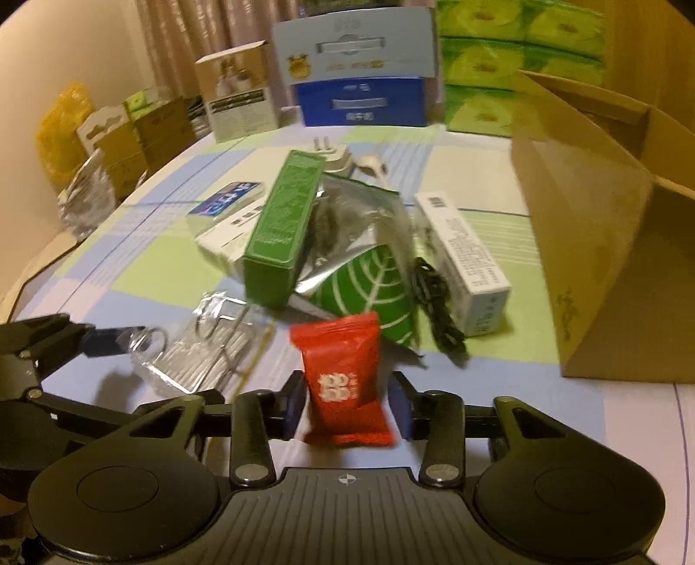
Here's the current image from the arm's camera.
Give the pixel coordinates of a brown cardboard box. (599, 260)
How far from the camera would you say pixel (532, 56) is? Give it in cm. 31.0 cm.
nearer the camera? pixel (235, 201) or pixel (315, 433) I'd say pixel (315, 433).
